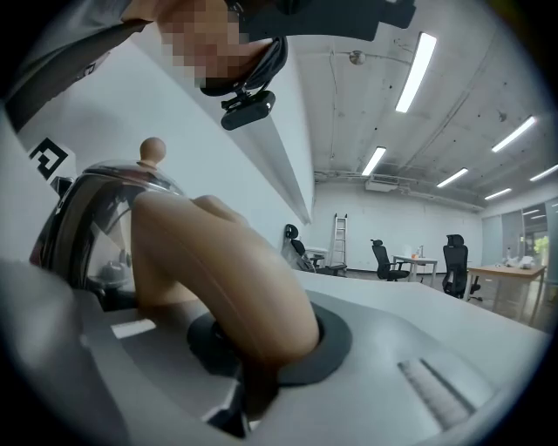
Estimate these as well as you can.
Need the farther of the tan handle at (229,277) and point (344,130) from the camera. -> Point (344,130).
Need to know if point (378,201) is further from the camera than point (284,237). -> Yes.
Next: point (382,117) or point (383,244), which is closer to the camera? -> Point (382,117).
